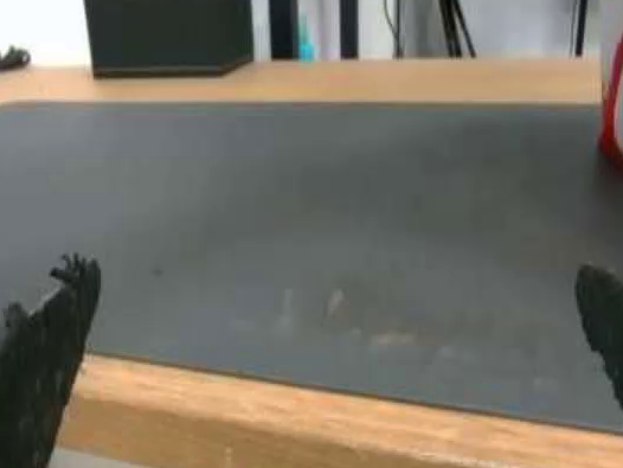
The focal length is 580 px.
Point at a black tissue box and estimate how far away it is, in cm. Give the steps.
Pixel: (156, 26)
Endpoints: (87, 34), (252, 21)
Size in the image = √((252 − 87)² + (34 − 21)²) = 166 px
Physical size ≈ 22.8 cm
Depth = focal length × physical size ÷ size in the image = 580 × 22.8 ÷ 166 = 79.7 cm
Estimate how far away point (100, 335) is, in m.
0.260
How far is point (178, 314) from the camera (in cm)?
27.0
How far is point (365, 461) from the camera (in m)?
0.201
